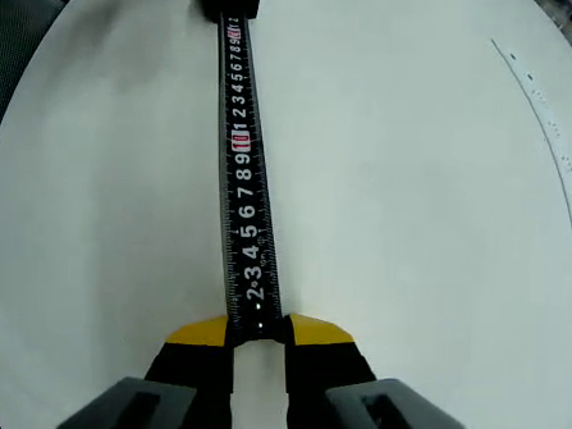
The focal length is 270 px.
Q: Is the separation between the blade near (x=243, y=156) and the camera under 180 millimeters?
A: Yes.
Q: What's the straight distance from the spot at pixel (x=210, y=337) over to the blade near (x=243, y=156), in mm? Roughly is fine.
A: 85 millimeters.
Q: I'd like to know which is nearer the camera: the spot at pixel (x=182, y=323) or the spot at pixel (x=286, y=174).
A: The spot at pixel (x=182, y=323).
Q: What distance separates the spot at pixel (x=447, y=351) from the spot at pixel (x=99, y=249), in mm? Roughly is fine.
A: 217 millimeters.
